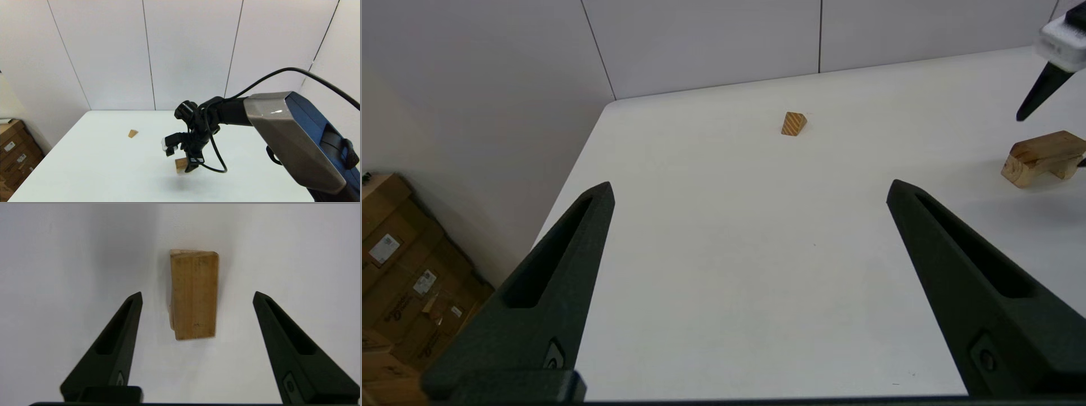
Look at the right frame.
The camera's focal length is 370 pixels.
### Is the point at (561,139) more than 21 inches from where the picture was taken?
yes

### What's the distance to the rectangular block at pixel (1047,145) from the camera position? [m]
0.381 meters

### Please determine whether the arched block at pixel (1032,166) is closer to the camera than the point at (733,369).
no

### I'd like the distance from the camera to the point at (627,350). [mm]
314 millimeters

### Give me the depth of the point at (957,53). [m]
0.681 meters

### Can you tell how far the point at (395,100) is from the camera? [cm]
75.2 centimeters

